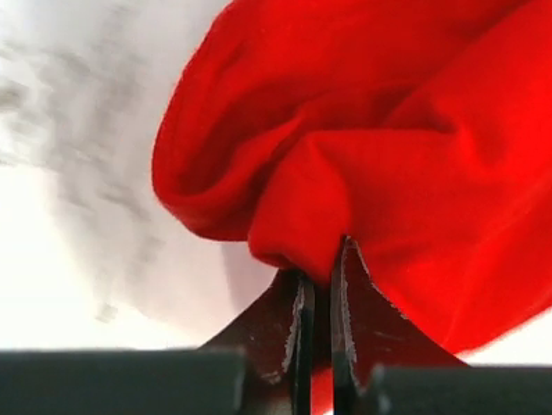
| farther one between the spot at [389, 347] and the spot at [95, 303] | spot at [95, 303] |
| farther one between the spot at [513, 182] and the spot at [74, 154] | spot at [74, 154] |
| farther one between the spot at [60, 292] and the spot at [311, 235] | spot at [60, 292] |
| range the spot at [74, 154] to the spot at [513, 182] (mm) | 191 |
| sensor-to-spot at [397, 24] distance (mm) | 152 |
